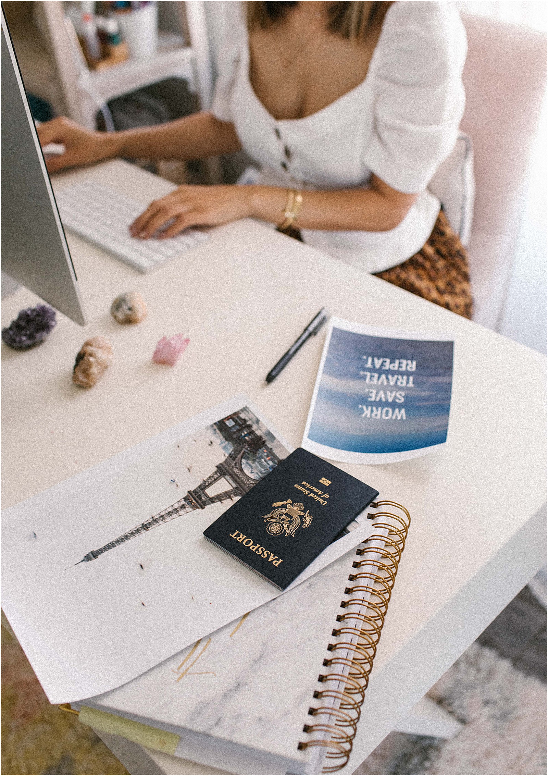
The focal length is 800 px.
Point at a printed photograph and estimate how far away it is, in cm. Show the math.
Position in the image: (383, 393)
Edges: (314, 409), (451, 379)
Size in the image = sqrt((451 - 314)**2 + (409 - 379)**2) = 140 px
Actual size ~ 14.4 cm
Depth = focal length * actual size / size in the image = 800 * 14.4 / 140 = 82.3 cm
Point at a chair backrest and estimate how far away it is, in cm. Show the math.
Position in the image: (498, 146)
Edges: (489, 325), (505, 22)
Size in the image = sqrt((505 - 489)**2 + (325 - 22)**2) = 303 px
Actual size ~ 47.6 cm
Depth = focal length * actual size / size in the image = 800 * 47.6 / 303 = 125.7 cm
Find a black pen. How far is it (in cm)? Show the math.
Position in the image: (299, 343)
Edges: (266, 381), (327, 310)
Size in the image = sqrt((327 - 266)**2 + (381 - 310)**2) = 94 px
Actual size ~ 10.4 cm
Depth = focal length * actual size / size in the image = 800 * 10.4 / 94 = 88.5 cm
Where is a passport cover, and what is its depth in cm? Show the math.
Position in the image: (290, 517)
Edges: (229, 554), (354, 478)
Size in the image = sqrt((354 - 229)**2 + (554 - 478)**2) = 146 px
Actual size ~ 12.9 cm
Depth = focal length * actual size / size in the image = 800 * 12.9 / 146 = 70.7 cm
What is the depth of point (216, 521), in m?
0.710
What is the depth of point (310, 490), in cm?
73.0
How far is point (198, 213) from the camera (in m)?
1.074
